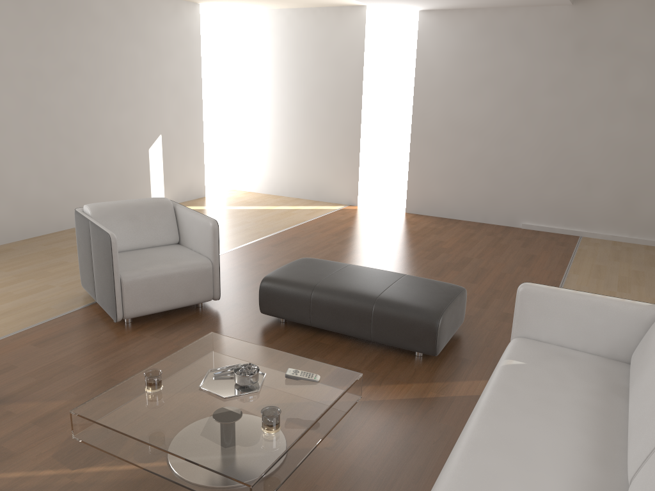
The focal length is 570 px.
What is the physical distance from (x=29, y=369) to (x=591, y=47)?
609cm

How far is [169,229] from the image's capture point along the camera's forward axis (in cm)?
442

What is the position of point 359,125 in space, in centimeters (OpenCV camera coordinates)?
(43, -160, 759)

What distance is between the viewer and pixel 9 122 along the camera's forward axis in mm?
5462

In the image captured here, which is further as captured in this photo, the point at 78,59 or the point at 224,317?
the point at 78,59

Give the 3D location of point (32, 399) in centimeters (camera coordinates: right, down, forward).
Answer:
(-152, 80, 292)

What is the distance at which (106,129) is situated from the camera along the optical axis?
21.3 feet

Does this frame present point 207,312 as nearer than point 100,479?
No

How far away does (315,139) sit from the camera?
795 cm

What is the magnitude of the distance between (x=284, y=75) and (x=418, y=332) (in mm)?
5532

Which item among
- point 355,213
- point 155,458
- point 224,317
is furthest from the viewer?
point 355,213

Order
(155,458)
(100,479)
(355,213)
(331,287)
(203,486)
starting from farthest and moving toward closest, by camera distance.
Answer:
1. (355,213)
2. (331,287)
3. (100,479)
4. (155,458)
5. (203,486)

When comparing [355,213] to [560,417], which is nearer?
[560,417]

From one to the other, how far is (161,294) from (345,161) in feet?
14.5

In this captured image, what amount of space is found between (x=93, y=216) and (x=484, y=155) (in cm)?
466

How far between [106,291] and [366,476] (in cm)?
225

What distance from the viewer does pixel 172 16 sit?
710cm

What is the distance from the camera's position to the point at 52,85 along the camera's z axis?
19.0ft

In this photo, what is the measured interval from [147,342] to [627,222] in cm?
534

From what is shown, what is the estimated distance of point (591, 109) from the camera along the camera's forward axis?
6.25 m

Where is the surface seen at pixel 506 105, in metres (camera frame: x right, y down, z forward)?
(2.11, -1.65, 6.66)

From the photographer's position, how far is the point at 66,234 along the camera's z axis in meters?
6.02

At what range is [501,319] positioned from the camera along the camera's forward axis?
412 cm
